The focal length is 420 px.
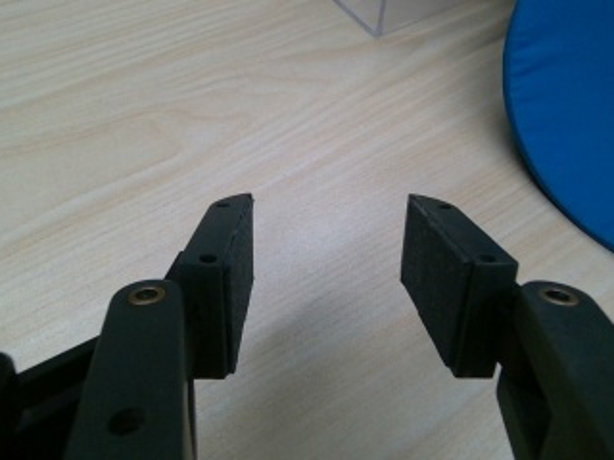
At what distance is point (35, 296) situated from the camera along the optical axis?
0.426 ft

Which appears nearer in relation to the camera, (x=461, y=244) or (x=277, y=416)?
(x=461, y=244)

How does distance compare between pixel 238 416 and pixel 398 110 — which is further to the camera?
pixel 398 110

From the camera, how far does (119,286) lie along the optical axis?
0.132m

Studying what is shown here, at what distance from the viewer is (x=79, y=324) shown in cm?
12.5

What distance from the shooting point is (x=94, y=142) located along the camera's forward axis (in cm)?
16.2

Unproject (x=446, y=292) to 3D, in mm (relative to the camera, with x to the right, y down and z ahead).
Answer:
(27, 12, 82)

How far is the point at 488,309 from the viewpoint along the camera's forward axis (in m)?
0.075

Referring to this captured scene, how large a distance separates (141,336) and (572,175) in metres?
0.153

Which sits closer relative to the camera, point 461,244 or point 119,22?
point 461,244

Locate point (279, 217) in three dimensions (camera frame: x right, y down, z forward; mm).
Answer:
(-10, -4, 146)

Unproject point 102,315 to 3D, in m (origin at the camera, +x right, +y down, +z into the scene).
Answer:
(-0.063, 0.026, 0.127)

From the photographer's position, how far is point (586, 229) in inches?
5.68

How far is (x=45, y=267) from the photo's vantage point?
135 mm

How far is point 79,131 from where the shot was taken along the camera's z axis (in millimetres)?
165

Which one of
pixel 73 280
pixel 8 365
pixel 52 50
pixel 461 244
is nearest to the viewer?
pixel 8 365

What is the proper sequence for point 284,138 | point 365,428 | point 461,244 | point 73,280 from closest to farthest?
point 461,244 < point 365,428 < point 73,280 < point 284,138

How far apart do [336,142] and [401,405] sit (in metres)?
0.098

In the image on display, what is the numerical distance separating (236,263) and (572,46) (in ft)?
0.500

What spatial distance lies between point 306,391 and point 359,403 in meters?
0.015

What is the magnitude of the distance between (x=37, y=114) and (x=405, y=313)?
0.541 ft

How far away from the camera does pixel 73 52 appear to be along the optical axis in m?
0.190

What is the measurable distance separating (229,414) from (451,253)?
0.076 m
